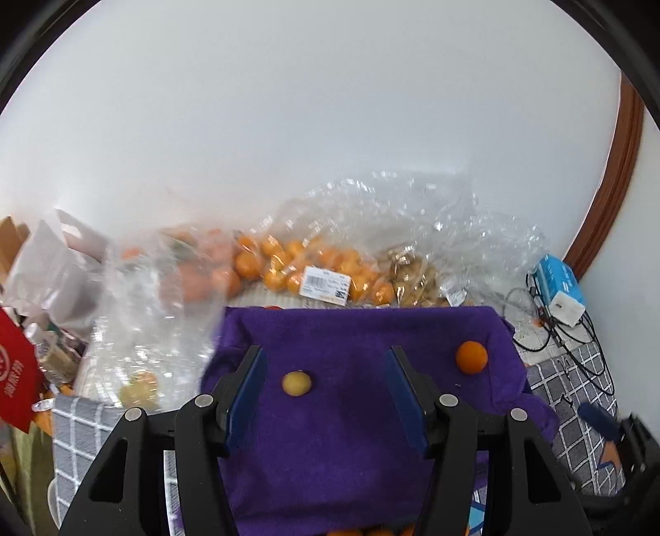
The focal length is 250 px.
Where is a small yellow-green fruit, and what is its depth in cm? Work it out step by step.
Position in the image: (296, 384)
Endpoints: (281, 386), (313, 381)
Apparent span = sqrt((313 - 281)**2 + (386 - 381)**2) = 32 px
Actual span ~ 3.0 cm
Distance from the camera = focal length * actual span / apparent span = 250 * 3.0 / 32 = 23.4 cm
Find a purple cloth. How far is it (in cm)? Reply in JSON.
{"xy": [350, 392], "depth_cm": 23.4}
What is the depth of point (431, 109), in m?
0.253
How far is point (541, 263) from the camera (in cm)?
42.3
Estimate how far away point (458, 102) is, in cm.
24.0
